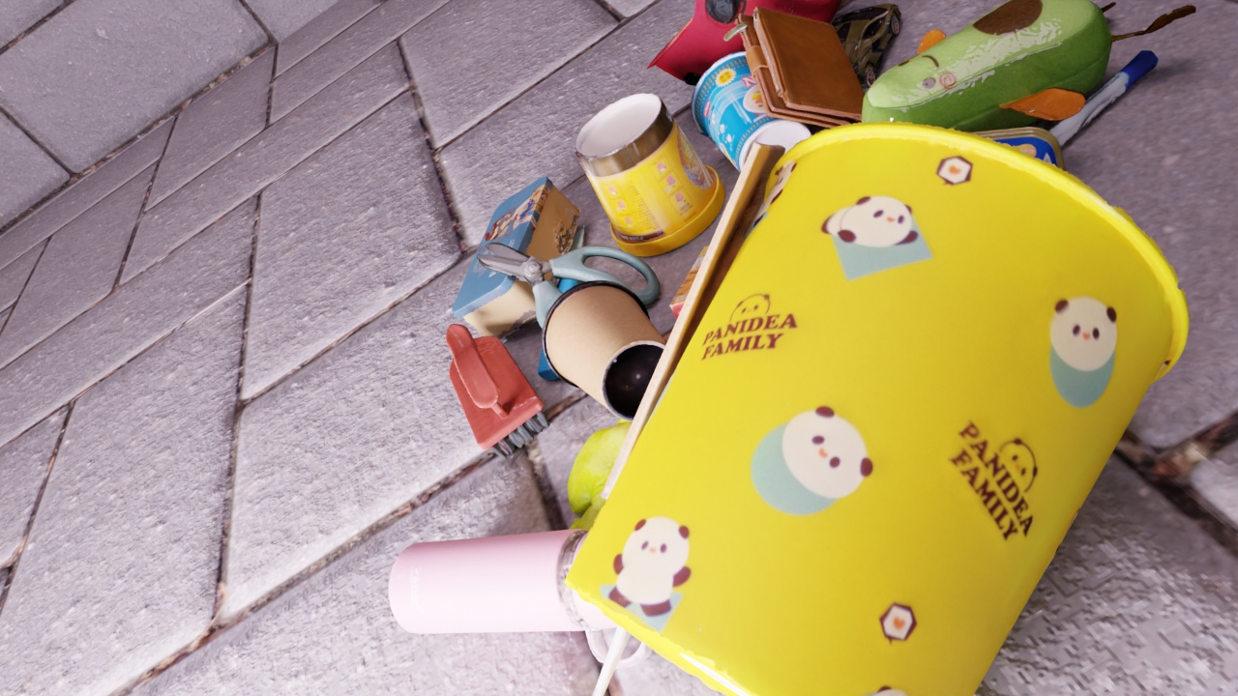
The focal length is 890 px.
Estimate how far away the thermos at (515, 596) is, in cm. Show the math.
Edges: (387, 591), (616, 626)
Physical span across the view ≈ 15.7 cm
Apparent span = sqrt((616 - 387)^2 + (626 - 591)^2) = 232 px
Depth = focal length * physical span / apparent span = 890 * 15.7 / 232 = 60.2 cm
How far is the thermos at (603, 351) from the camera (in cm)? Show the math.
Edges: (551, 306), (653, 374)
Physical span across the view ≈ 9.4 cm
Apparent span = sqrt((653 - 551)^2 + (374 - 306)^2) = 123 px
Depth = focal length * physical span / apparent span = 890 * 9.4 / 123 = 68.0 cm
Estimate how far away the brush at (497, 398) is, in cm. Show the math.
Edges: (456, 323), (513, 454)
Physical span across the view ≈ 12.6 cm
Apparent span = sqrt((513 - 456)^2 + (454 - 323)^2) = 143 px
Depth = focal length * physical span / apparent span = 890 * 12.6 / 143 = 78.4 cm
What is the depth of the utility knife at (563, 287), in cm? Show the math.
Edges: (577, 227), (546, 380)
Physical span across the view ≈ 15.0 cm
Apparent span = sqrt((577 - 546)^2 + (380 - 227)^2) = 156 px
Depth = focal length * physical span / apparent span = 890 * 15.0 / 156 = 85.6 cm
